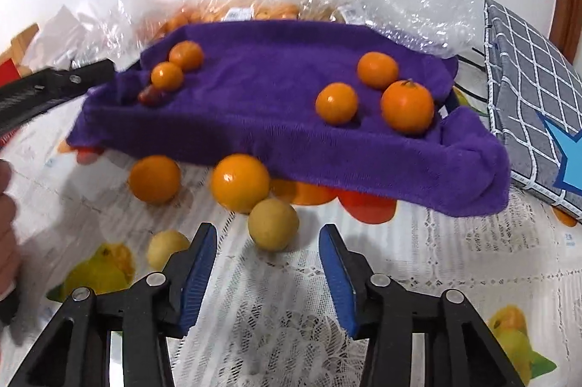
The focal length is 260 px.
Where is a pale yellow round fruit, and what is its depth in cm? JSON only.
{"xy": [272, 224], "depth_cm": 12.7}
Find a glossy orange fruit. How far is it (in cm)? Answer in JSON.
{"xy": [240, 183], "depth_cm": 14.1}
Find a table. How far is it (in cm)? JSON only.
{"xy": [464, 252], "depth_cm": 11.7}
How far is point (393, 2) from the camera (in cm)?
26.2
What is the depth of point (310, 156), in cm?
15.4
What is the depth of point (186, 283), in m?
0.075
